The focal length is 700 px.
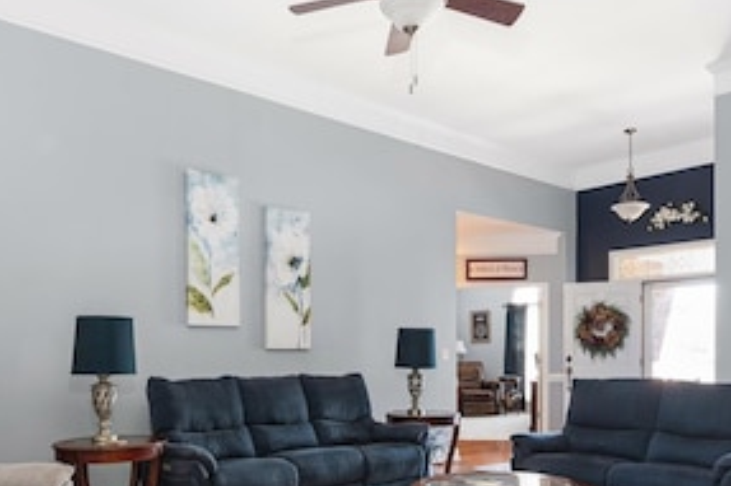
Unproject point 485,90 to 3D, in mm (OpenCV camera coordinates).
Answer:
(991, -1217, 6128)

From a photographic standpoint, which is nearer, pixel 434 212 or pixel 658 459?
pixel 658 459

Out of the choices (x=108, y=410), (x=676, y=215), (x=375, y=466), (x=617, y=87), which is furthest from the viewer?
(x=676, y=215)

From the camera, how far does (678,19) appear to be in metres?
4.84

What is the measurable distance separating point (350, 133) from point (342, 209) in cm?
69

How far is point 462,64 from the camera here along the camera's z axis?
5619 millimetres

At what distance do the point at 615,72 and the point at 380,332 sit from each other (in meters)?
2.86

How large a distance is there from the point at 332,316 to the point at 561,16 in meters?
2.86

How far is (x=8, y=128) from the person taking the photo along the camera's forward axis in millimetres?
4407

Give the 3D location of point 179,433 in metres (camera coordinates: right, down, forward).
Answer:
(-1.18, 1.22, 4.28)

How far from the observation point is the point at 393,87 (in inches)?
240

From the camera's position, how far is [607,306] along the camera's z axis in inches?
316

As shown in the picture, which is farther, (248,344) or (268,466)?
(248,344)

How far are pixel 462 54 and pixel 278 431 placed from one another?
305cm

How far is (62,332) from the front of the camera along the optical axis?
14.5ft

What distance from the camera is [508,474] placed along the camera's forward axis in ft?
12.5

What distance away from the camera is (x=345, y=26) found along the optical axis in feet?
16.5

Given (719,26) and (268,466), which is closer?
(268,466)

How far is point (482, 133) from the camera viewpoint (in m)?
7.28

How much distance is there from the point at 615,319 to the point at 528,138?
231 cm

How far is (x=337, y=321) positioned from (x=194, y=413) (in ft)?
6.16

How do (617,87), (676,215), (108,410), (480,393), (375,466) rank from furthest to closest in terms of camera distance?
1. (480,393)
2. (676,215)
3. (617,87)
4. (375,466)
5. (108,410)

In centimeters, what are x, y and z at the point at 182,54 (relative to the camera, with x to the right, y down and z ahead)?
(-131, -129, 524)
